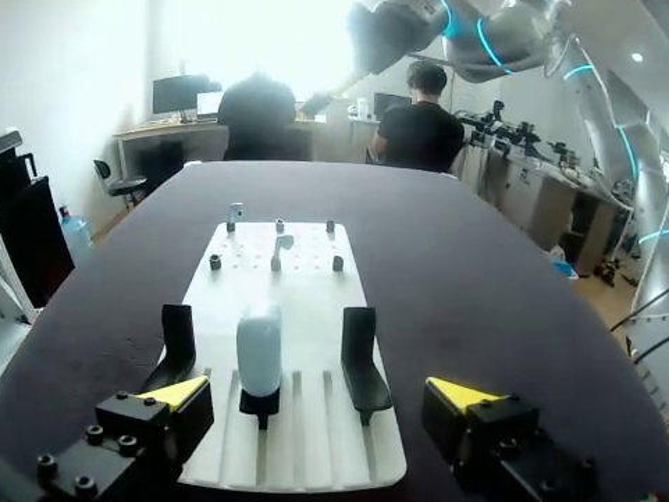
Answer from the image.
point column 181, row 156 camera range (metres): 2.2
point column 239, row 95 depth from viewpoint (metres): 1.5
lens-to-point column 494, row 145 distance (metres): 1.9
estimated depth of point column 509, row 68 (metres): 0.3
shallower of point column 505, row 175 and point column 465, row 305: point column 465, row 305
lens-to-point column 385, row 338 distance (metres): 0.2
distance from point column 385, row 338 to point column 465, row 305 (metres): 0.1
